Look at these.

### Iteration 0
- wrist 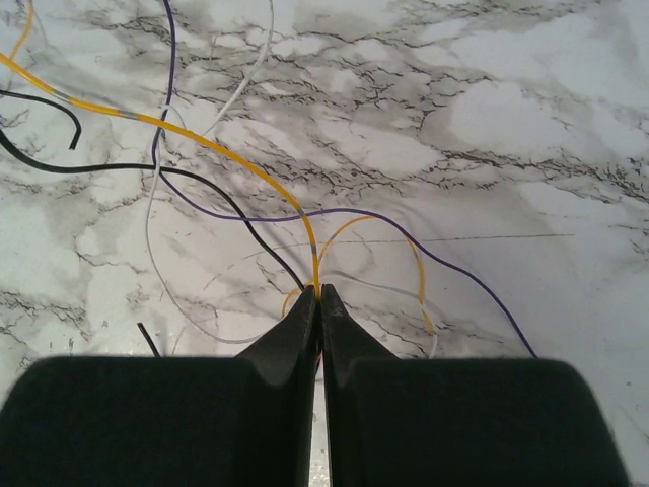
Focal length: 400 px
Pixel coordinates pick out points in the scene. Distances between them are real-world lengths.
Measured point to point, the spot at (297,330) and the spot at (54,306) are 23.5 cm apart.
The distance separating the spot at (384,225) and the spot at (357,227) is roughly 1.6 cm.
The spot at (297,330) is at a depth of 9.8 cm.

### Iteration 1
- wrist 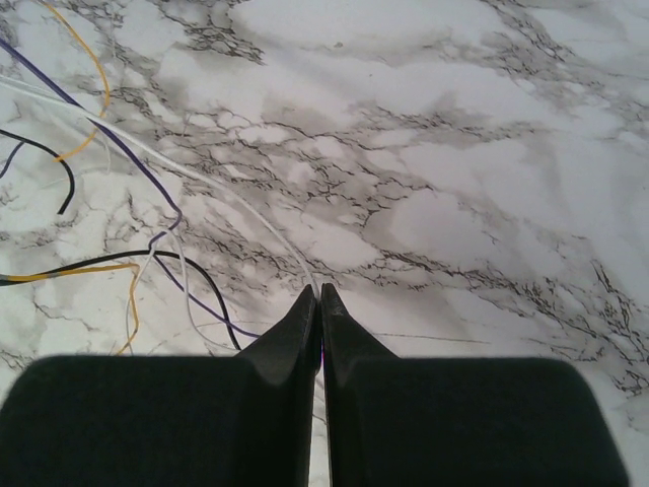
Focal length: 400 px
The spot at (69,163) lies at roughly 29.0 cm from the camera.
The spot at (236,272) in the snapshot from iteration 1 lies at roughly 26.1 cm from the camera.

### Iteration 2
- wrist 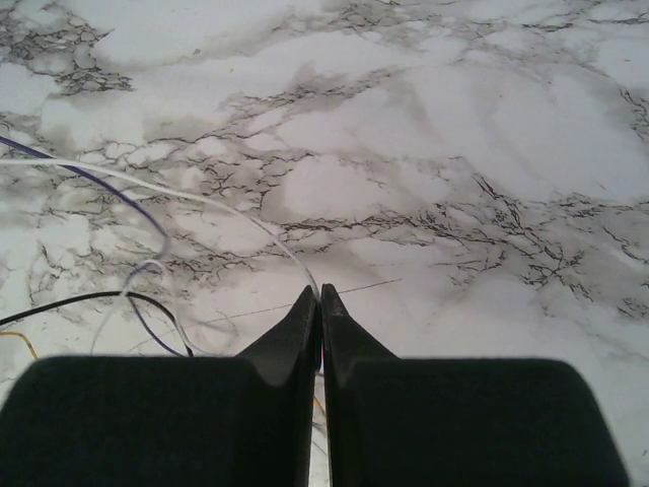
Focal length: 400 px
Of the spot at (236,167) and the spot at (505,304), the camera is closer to the spot at (505,304).

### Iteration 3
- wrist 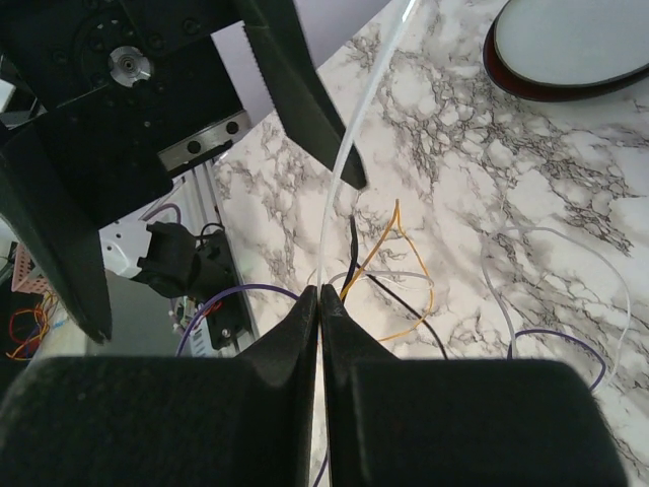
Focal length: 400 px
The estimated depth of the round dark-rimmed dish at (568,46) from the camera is 42.0 cm.
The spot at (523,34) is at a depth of 45.5 cm.

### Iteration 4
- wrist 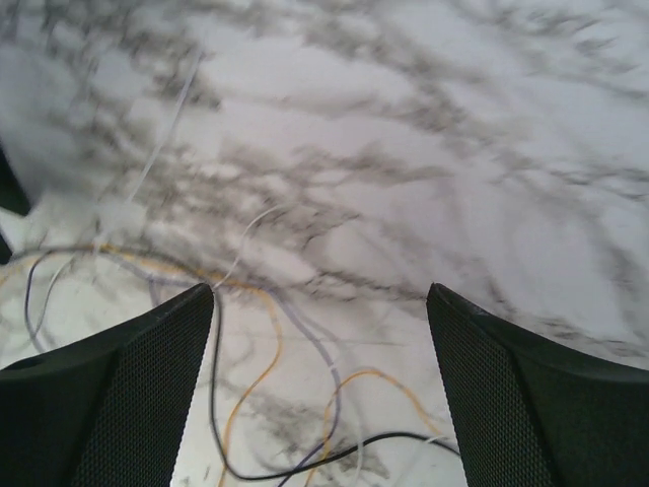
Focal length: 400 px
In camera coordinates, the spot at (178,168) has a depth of 32.6 cm.
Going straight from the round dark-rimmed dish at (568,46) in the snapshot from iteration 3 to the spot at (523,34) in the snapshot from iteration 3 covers 5.6 cm.
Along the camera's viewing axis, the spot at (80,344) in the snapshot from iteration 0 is 25.2 cm out.
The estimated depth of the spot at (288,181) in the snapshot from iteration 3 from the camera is 63.4 cm.
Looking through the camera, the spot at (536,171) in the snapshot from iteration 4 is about 32.2 cm away.
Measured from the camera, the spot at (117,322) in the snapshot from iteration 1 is 26.4 cm away.
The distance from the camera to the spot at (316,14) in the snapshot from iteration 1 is 28.8 cm.
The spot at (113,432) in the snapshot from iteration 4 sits 8.1 cm from the camera.
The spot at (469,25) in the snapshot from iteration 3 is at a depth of 54.0 cm.
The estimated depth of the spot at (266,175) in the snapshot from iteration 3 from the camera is 67.4 cm.
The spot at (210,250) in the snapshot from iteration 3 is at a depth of 65.7 cm.
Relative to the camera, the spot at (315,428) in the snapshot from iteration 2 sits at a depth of 7.9 cm.
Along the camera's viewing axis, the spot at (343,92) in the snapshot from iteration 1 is 27.5 cm out.
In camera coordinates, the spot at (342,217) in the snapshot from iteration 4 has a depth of 31.3 cm.
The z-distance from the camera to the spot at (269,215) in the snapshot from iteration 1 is 26.5 cm.
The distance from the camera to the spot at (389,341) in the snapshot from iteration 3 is 43.0 cm.
